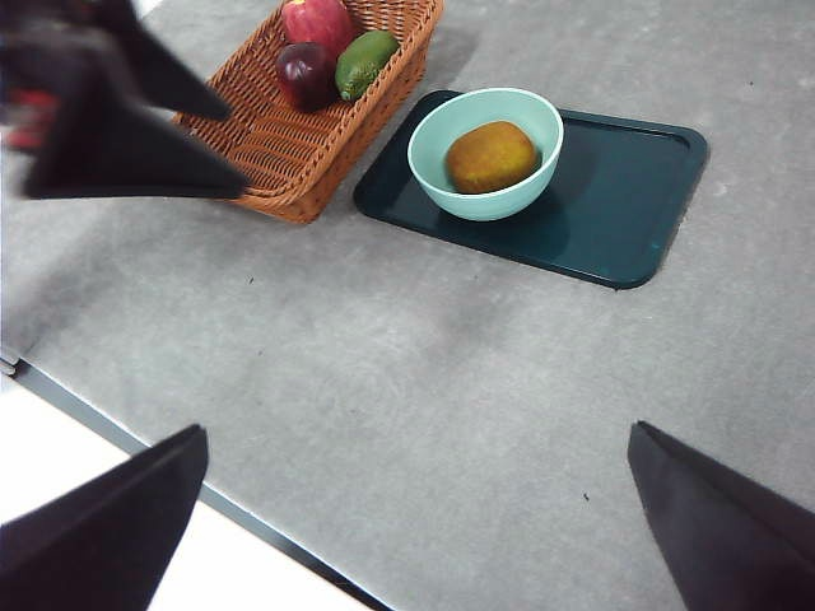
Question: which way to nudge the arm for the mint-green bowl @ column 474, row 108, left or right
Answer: right

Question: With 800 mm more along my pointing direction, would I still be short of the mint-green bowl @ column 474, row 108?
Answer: nope

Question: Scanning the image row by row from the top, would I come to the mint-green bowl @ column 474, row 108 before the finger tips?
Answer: yep

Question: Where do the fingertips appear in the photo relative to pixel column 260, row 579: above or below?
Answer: above

